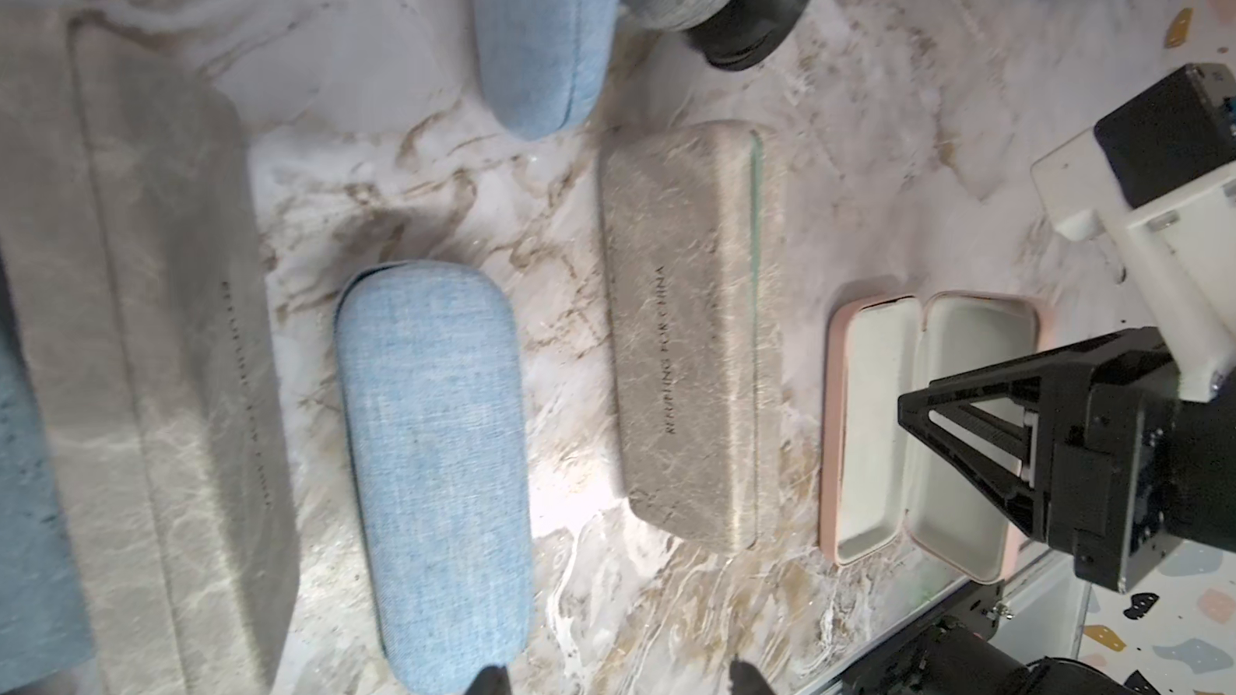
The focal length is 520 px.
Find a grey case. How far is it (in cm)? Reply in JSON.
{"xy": [691, 330], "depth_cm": 20.6}
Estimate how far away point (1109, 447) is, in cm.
16.8
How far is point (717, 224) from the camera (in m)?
0.184
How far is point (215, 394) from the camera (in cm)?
13.0
